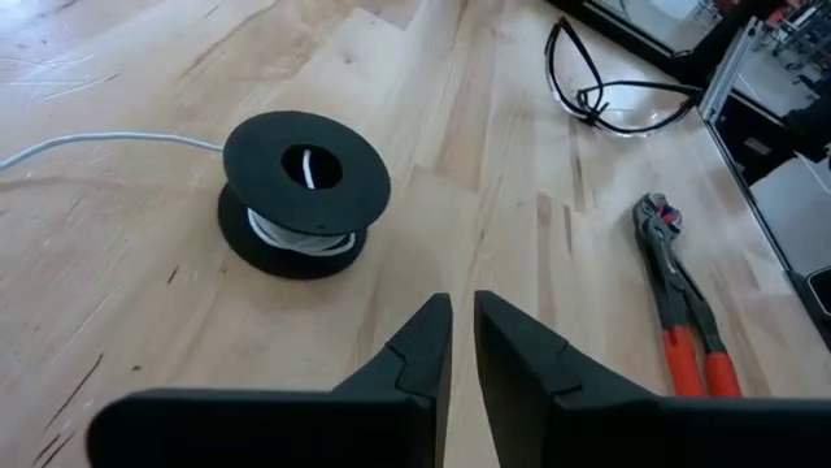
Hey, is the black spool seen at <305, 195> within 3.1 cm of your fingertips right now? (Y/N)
N
